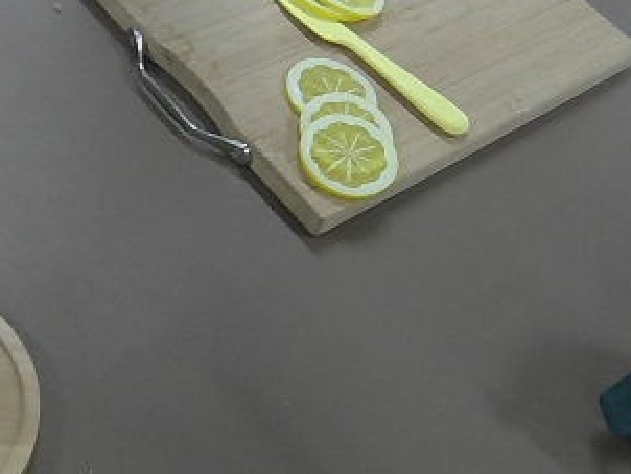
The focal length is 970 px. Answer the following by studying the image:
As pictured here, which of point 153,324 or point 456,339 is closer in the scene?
point 153,324

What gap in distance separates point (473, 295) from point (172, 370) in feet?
0.605

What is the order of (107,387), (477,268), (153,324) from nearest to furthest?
(107,387), (153,324), (477,268)

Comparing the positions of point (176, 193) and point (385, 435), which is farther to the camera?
point (176, 193)

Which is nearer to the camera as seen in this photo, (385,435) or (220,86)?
(385,435)

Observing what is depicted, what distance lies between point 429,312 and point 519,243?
88 mm

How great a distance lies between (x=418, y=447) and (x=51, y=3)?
35.2cm

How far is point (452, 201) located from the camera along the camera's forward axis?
23.57 inches

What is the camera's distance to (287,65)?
1.978 ft

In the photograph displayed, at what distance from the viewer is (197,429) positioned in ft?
1.473

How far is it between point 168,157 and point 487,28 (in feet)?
0.863

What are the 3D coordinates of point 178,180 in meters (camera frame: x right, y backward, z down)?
(-0.077, -0.542, -0.032)

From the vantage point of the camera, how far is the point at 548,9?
2.385 ft

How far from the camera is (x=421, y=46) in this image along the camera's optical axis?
655 millimetres

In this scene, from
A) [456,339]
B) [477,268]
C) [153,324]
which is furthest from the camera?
[477,268]

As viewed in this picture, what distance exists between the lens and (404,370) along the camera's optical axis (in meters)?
0.508

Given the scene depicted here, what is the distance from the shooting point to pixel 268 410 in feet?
1.534

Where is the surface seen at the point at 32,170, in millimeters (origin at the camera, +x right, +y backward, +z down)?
(-153, -516, -37)

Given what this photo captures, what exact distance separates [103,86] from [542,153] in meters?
0.285

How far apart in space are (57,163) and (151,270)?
8.4 centimetres

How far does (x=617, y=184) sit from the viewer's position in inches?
25.76

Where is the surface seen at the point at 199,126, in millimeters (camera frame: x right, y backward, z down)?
(-68, -570, -65)

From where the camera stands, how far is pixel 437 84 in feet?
2.089
